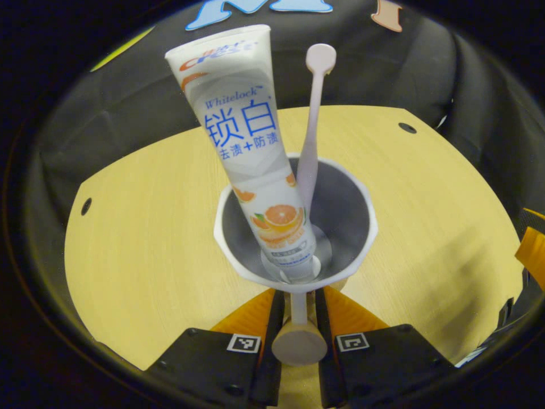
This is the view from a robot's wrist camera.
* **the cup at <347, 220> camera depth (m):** 0.120
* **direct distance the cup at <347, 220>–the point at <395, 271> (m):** 0.134
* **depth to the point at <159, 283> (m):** 0.188
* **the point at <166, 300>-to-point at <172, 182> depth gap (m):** 0.107
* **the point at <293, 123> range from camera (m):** 0.343
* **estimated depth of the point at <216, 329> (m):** 0.076
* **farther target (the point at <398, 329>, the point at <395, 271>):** point at <395, 271>
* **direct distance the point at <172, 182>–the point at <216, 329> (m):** 0.278
